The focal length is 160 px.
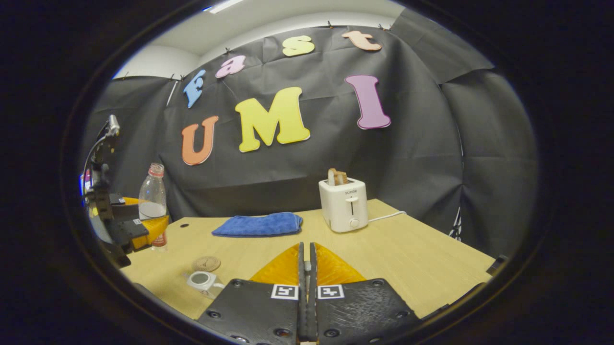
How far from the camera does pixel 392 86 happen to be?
0.543m

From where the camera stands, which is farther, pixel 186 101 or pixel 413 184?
pixel 186 101

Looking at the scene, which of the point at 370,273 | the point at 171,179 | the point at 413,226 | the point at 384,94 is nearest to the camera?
the point at 370,273

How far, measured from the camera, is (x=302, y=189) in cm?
74.8

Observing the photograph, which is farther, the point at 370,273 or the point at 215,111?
the point at 215,111

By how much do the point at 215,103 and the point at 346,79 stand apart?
2.606 ft

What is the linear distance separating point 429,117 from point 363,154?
44.5cm

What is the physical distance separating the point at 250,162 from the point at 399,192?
0.760 metres

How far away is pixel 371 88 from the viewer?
57.1 cm

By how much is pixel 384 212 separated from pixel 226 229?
671 mm

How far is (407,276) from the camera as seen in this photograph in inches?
8.34

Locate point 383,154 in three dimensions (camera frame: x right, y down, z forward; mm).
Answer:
(359, -175, 652)

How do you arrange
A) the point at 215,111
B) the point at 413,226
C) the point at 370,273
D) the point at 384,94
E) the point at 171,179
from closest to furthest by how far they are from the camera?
the point at 370,273
the point at 413,226
the point at 384,94
the point at 215,111
the point at 171,179

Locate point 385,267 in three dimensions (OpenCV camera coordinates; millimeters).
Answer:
(175, 196, 268)

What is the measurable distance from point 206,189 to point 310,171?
63.9cm

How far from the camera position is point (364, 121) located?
61.8cm

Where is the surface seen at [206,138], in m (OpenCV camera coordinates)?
(-0.598, -0.342, 0.787)

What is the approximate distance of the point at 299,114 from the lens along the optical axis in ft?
2.208

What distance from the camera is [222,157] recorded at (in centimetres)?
78.6

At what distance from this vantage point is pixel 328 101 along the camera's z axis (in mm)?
636

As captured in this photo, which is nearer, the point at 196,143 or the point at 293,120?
the point at 293,120

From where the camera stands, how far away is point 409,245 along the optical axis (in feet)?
1.042

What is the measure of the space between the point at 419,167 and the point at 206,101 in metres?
1.351
